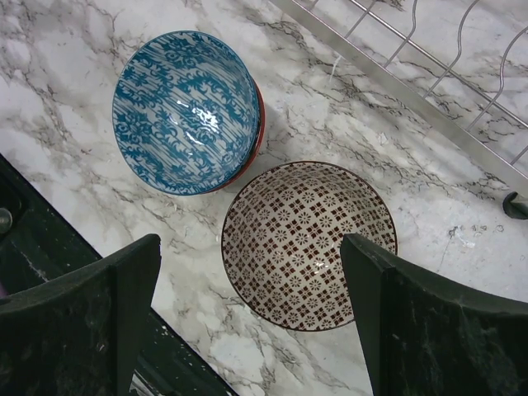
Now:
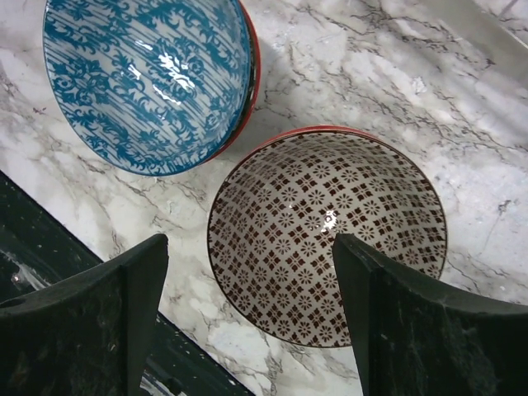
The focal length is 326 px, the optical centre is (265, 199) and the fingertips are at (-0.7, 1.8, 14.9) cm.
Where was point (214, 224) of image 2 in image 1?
[227, 228]
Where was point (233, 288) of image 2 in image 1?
[238, 280]
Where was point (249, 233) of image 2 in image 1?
[252, 243]
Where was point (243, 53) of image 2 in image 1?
[254, 110]
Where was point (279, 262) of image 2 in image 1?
[274, 269]
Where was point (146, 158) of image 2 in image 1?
[176, 183]
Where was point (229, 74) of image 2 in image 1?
[242, 126]
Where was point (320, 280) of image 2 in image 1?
[307, 284]
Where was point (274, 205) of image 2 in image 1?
[271, 223]
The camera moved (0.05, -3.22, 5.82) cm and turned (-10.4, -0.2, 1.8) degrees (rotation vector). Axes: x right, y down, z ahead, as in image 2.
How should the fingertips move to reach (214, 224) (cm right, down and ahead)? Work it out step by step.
In image 1: (227, 228)
Lens distortion: small
With the camera's turn undone = (227, 228) rotated by (10.4, 0.2, -1.8) degrees = (228, 170)
Parallax in y = 170 - 224 = -54 px
Pixels from centre = 170 - 199 = -29 px
Depth = (focal length * move down - pixels from centre * move ahead) / parallax = (326 * (-3.22) - (-29) * 5.82) / (-54) = (-1049.72 - (-168.78)) / (-54) = -880.94 / (-54) = 16.3 cm
Right of the camera = (x - centre x) * depth / focal length = (214 - 265) * 16.3 / 326 = -2.6 cm
Down from the camera = (y - centre y) * depth / focal length = (224 - 199) * 16.3 / 326 = 1.2 cm
From the fingertips = (right, down, depth) - fingertips = (-2.6, 1.2, 16.3) - (-0.7, 1.8, 14.9) = (-1.9, -0.6, 1.4) cm
Is that point where the fingertips would close? maybe
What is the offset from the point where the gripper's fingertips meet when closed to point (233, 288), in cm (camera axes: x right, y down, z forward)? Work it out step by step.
In image 1: (238, 280)
Lens distortion: small
With the camera's turn undone = (238, 280) rotated by (10.4, 0.2, -1.8) degrees = (241, 220)
Parallax in y = 220 - 288 = -68 px
Pixels from centre = 220 - 199 = 21 px
Depth = (focal length * move down - pixels from centre * move ahead) / parallax = (326 * (-3.22) - 21 * 5.82) / (-68) = (-1049.72 - 122.22) / (-68) = -1171.94 / (-68) = 17.2 cm
Right of the camera = (x - centre x) * depth / focal length = (233 - 265) * 17.2 / 326 = -1.7 cm
Down from the camera = (y - centre y) * depth / focal length = (288 - 199) * 17.2 / 326 = 4.7 cm
From the fingertips = (right, down, depth) - fingertips = (-1.7, 4.7, 17.2) - (-0.7, 1.8, 14.9) = (-1.0, 2.9, 2.3) cm
Is that point where the fingertips would close? no
